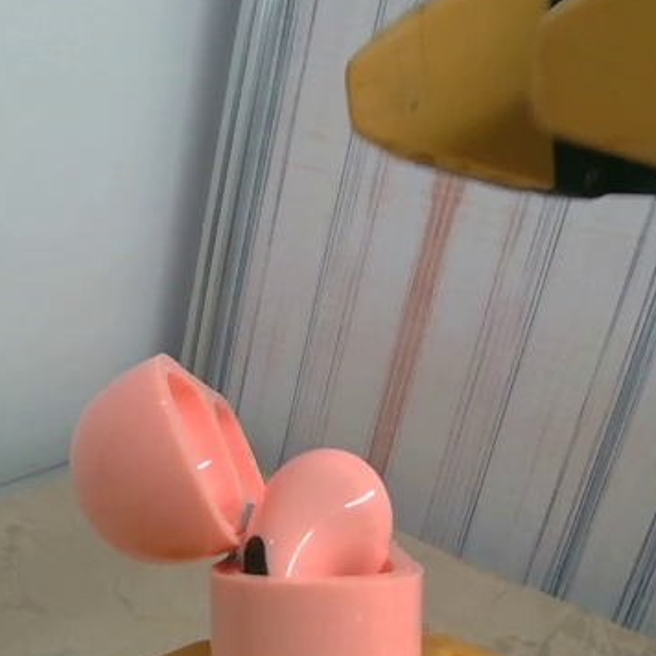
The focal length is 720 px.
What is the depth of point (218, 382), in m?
0.905
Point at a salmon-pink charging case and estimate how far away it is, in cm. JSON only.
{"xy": [317, 653], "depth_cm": 6.2}
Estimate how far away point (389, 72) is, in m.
0.161
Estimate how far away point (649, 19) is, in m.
0.098
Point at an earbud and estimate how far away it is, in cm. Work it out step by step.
Position in the image: (321, 524)
Endpoints: (255, 513), (391, 513)
Size in the image = 391 − 255 = 136 px
Real size ≈ 1.4 cm
Distance = focal length × real size / size in the image = 720 × 1.4 / 136 = 7.4 cm
